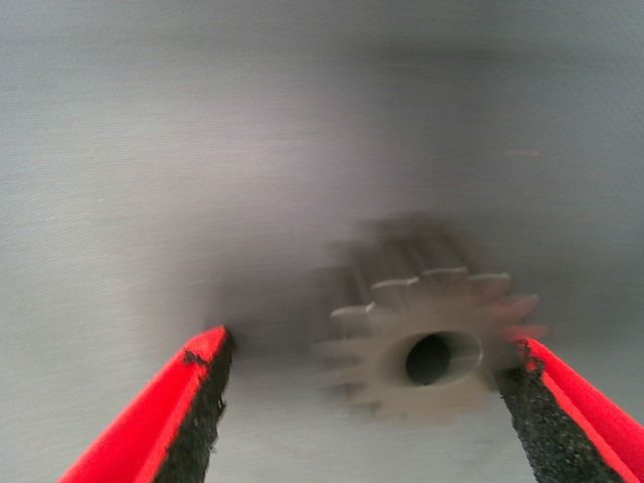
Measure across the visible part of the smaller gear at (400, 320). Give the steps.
True span: about 4.3 cm
Opposite edges: (326, 272), (492, 380)
Apparent span = sqrt((492 - 326)^2 + (380 - 272)^2) = 198 px
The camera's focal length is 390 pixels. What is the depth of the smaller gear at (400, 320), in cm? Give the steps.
Depth = focal length * true span / apparent span = 390 * 4.3 / 198 = 8.5 cm
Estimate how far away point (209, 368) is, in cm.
7.4
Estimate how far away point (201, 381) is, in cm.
7.1
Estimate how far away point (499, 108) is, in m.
0.078
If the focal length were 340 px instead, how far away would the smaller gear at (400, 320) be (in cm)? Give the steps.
Depth = focal length * true span / apparent span = 340 * 4.3 / 198 = 7.4 cm
